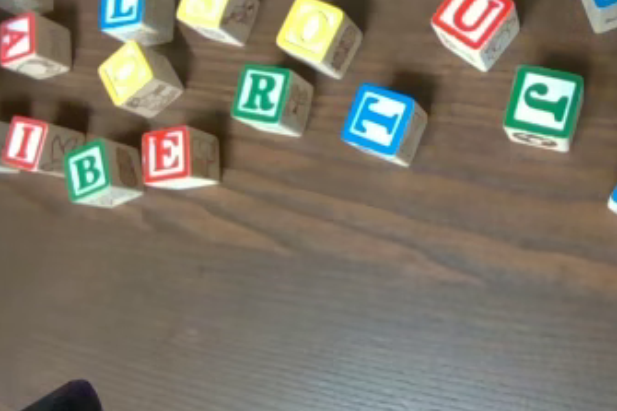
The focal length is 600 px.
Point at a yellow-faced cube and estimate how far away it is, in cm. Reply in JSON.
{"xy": [319, 32], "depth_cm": 30.8}
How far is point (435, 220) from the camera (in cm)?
30.7
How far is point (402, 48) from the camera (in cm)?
32.5
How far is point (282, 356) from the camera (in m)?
0.323
